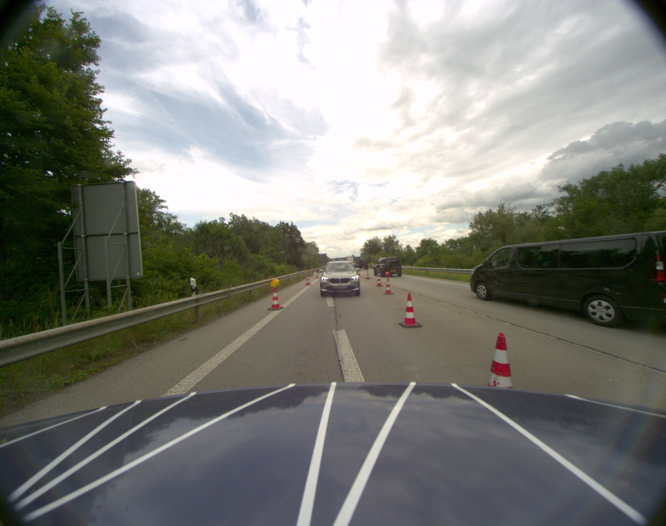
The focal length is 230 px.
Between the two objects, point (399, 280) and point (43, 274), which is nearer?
point (43, 274)

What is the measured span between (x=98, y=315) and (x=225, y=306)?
10.8 feet

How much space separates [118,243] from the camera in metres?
5.78

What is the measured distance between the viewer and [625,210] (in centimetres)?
4510

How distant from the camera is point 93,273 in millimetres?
5798

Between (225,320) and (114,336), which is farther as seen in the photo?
(225,320)

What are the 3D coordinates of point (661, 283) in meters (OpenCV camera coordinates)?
(5.55, 0.31, 3.96)

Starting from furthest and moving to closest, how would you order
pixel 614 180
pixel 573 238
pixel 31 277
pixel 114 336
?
pixel 614 180, pixel 573 238, pixel 31 277, pixel 114 336

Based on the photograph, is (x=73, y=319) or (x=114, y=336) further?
(x=73, y=319)

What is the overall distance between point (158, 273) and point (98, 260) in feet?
19.1

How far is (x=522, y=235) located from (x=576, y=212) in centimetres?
1920

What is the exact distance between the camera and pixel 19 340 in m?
5.44

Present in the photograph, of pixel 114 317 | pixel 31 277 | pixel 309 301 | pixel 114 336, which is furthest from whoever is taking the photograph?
pixel 309 301

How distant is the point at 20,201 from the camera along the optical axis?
5.36 metres

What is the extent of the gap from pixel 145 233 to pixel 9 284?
3.23 m

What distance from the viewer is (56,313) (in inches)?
219

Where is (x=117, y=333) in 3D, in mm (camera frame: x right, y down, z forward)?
(-3873, 1218, 4181)

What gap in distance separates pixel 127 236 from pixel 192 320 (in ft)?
8.64

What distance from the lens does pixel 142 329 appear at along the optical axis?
15.2 ft

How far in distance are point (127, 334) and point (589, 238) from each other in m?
59.4

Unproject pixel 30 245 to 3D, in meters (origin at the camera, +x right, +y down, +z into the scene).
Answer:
(-8.07, -0.53, 6.20)

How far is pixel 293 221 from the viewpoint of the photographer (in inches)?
1656

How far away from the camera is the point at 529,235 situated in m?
33.0
